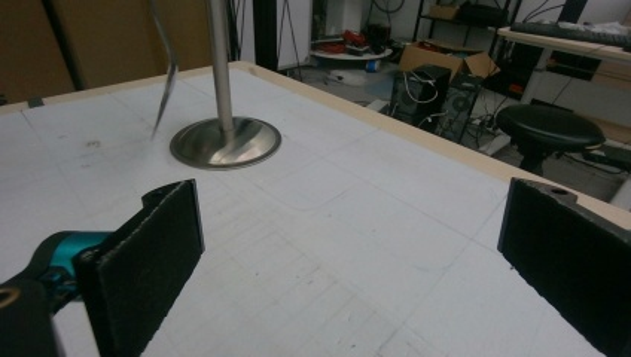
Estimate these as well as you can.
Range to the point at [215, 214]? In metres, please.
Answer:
0.321 m
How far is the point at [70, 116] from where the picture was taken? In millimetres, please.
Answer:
481 mm
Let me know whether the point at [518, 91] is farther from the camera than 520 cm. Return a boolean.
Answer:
false
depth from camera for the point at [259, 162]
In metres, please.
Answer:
0.403 m
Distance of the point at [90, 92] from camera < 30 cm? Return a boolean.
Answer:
false
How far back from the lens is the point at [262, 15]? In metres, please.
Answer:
1.374 m
